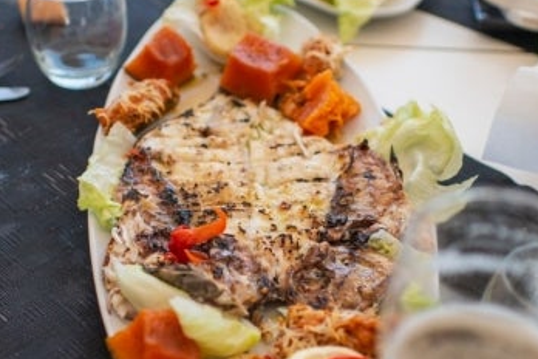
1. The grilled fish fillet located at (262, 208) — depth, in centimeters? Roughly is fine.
~109 cm
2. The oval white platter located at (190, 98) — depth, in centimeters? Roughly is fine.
~125 cm
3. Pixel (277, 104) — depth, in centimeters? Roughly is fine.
~123 cm
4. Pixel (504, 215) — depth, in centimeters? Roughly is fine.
~90 cm
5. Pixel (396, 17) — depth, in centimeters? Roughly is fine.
~139 cm
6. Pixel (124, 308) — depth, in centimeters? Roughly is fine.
~101 cm
